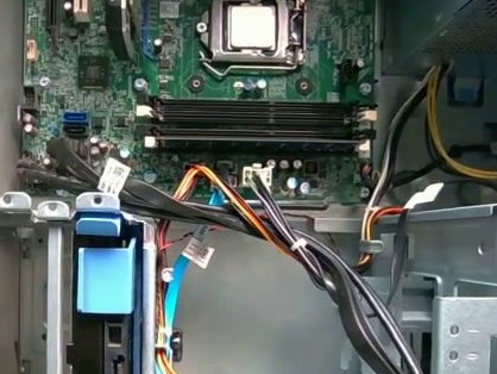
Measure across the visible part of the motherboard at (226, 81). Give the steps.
Real size ~ 24.4 cm
Opposite edges: (24, 81), (373, 81)
Size in the image = 373 - 24 = 349 px
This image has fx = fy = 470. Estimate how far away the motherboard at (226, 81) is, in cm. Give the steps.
Distance from the camera = focal length * real size / size in the image = 470 * 24.4 / 349 = 32.9 cm
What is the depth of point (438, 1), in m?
0.263
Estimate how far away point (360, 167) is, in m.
0.326
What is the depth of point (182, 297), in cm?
34.8
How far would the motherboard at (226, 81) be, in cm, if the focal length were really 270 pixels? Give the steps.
Distance from the camera = focal length * real size / size in the image = 270 * 24.4 / 349 = 18.9 cm
